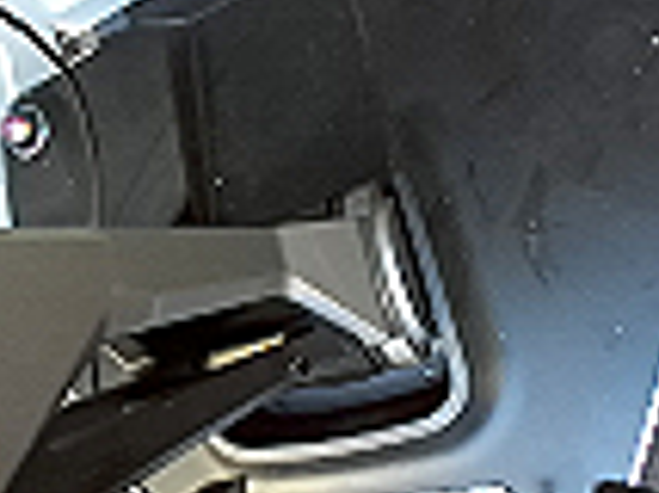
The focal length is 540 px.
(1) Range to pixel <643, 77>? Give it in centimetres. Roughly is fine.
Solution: 35cm.
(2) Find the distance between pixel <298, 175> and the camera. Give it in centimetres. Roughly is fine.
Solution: 47cm.
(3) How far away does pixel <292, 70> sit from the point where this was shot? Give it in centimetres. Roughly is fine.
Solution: 49cm.
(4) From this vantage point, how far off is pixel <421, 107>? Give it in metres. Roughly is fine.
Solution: 0.41m.
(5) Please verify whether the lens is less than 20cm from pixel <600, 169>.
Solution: No.
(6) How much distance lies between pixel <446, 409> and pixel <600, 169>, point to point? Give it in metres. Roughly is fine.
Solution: 0.19m.
